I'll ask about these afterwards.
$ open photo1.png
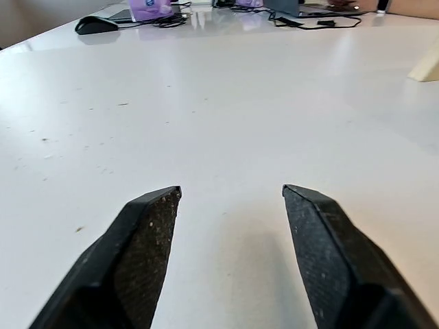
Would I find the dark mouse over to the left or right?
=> left
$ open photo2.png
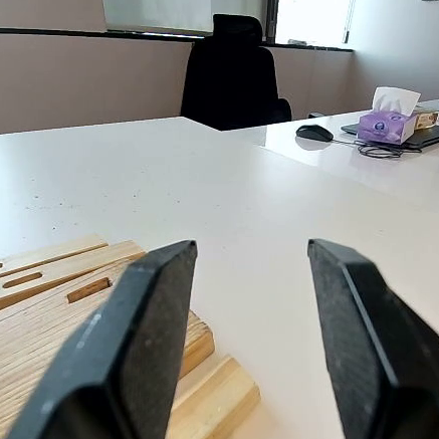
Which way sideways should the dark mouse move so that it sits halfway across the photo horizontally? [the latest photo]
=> left
